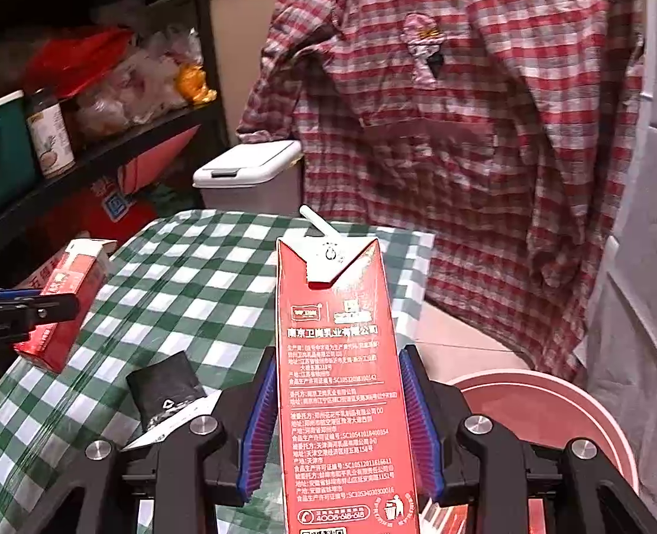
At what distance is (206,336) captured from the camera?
371 millimetres

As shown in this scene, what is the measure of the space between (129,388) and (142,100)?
69.2 centimetres

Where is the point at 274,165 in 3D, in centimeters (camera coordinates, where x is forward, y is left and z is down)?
(72.9, 11.2, -20.9)

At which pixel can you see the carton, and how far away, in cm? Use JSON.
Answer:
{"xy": [340, 403], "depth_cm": 9.7}

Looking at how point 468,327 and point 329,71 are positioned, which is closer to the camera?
point 329,71

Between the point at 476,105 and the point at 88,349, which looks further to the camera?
the point at 476,105

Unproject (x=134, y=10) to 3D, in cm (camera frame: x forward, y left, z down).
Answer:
(68.7, 52.6, -68.6)

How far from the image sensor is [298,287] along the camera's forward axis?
0.12 m

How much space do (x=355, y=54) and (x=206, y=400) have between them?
68.7 centimetres

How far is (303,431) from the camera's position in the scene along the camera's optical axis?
0.09 m

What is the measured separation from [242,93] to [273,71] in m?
0.14

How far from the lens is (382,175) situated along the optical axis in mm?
819

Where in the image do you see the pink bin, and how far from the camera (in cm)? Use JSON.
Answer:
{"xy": [547, 403], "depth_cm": 31.4}

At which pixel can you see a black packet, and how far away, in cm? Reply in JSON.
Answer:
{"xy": [166, 391], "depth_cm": 30.7}

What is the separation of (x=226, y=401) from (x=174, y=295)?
0.38 meters

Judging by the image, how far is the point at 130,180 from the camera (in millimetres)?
656

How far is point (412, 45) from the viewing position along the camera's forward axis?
1.911 feet

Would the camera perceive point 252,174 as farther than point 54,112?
Yes

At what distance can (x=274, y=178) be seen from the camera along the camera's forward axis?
2.478 ft

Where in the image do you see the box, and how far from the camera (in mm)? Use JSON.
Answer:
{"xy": [77, 280], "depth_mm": 222}

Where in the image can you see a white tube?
(157, 432)

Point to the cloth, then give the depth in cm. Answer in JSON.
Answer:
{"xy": [198, 284], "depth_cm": 44.6}

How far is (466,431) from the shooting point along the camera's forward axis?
2.75 inches
